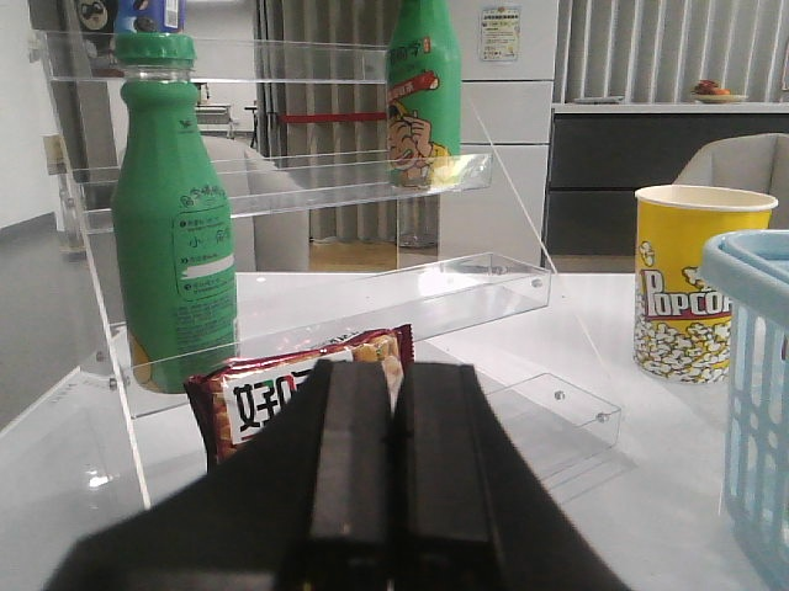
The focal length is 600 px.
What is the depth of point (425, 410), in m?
0.10
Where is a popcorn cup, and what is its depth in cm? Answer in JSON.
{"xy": [683, 317], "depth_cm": 56.9}
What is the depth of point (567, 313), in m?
0.78
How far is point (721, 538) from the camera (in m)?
0.39
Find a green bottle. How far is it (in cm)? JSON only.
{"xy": [170, 208], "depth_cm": 33.5}
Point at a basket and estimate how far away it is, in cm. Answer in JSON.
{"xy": [746, 264], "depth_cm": 32.0}
